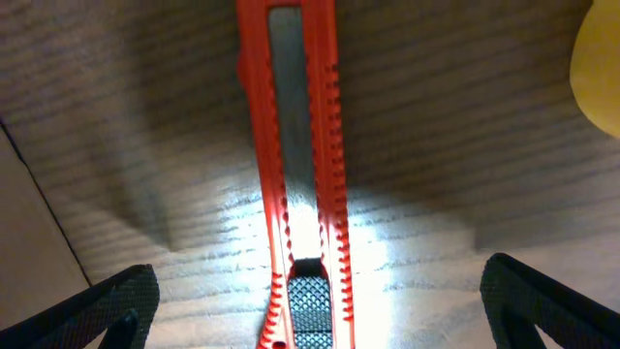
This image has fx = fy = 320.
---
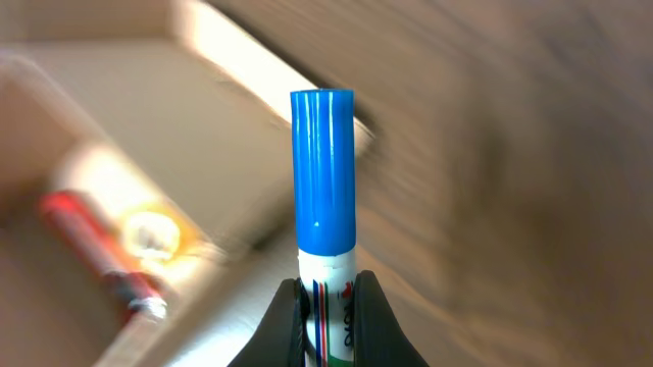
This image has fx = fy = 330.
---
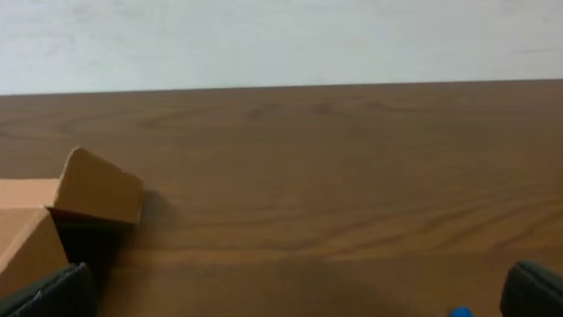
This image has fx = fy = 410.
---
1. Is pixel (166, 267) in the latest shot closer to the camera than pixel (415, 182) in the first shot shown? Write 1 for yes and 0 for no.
0
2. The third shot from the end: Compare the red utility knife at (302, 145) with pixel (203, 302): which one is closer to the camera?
the red utility knife at (302, 145)
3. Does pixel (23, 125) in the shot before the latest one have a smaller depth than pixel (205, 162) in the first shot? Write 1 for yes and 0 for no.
0
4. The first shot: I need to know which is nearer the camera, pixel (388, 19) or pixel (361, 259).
pixel (388, 19)
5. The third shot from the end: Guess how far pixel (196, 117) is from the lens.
9.5 cm
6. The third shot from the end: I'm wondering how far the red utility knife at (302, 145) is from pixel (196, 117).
3.3 cm
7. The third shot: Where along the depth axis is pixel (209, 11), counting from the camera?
52.8 cm
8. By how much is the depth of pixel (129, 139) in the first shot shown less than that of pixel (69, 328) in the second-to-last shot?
15.8 cm
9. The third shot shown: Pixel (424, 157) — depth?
44.8 cm
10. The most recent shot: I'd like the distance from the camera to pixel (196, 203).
38.6 cm
